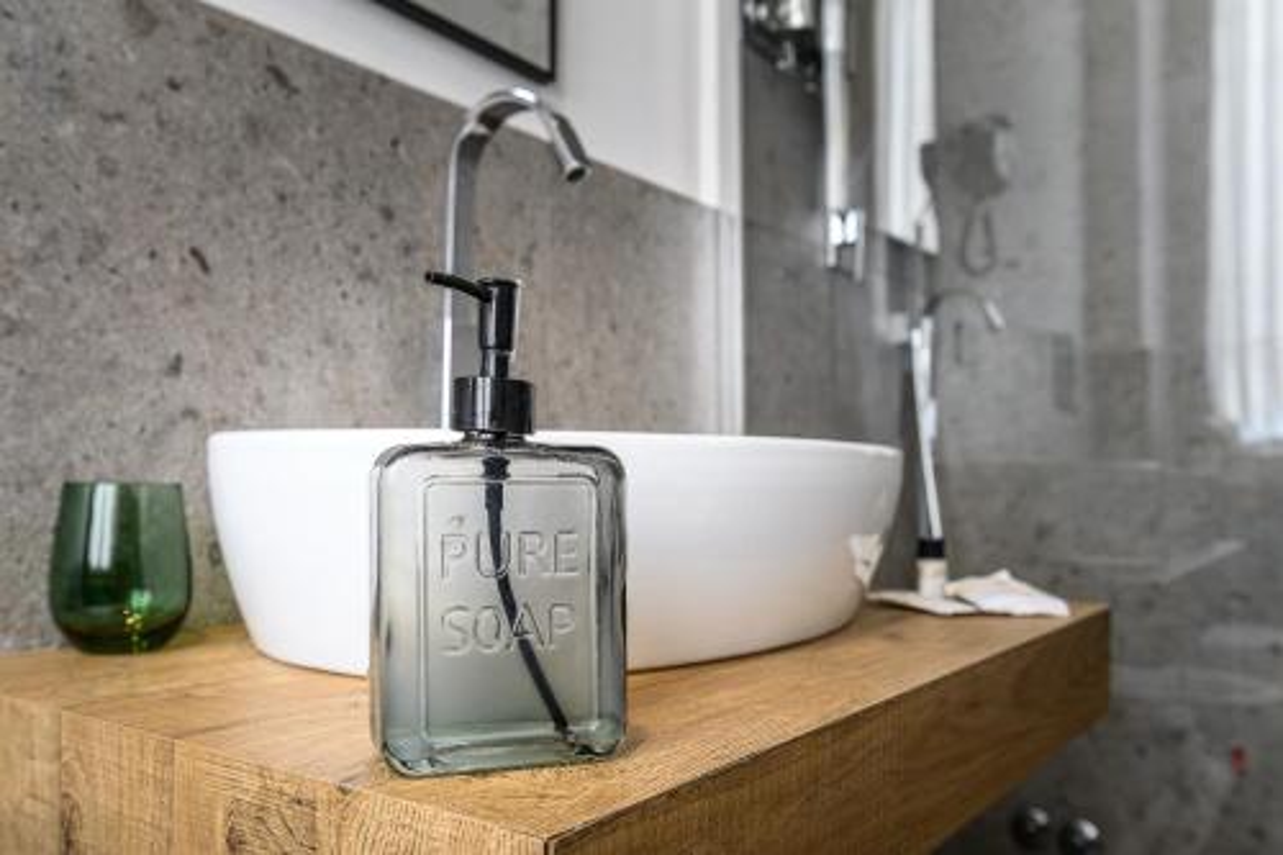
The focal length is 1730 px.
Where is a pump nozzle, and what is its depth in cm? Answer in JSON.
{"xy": [496, 355], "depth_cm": 71.4}
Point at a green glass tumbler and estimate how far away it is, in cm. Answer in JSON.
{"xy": [121, 566], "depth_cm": 89.5}
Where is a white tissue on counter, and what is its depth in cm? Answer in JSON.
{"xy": [981, 596], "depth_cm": 119.5}
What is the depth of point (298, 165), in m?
1.071
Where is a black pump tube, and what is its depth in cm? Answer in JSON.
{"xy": [509, 596], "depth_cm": 69.7}
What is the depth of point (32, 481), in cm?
91.9
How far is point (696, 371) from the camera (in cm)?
149.3
